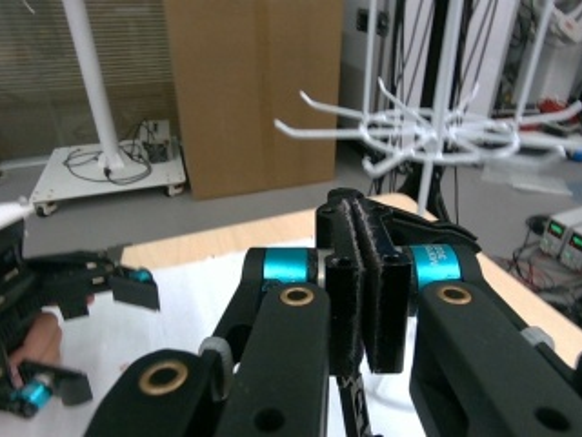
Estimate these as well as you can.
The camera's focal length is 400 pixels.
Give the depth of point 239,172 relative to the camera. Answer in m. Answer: It's roughly 1.96 meters from the lens.
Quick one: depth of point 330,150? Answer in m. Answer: 2.06 meters or so.
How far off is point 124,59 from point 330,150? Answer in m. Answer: Somewhere around 1.21 meters.
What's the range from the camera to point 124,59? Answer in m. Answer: About 2.15 meters.
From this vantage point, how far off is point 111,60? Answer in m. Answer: 2.14 meters, roughly.
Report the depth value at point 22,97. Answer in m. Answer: About 2.15 meters.
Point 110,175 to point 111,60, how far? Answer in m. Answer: approx 0.65 meters
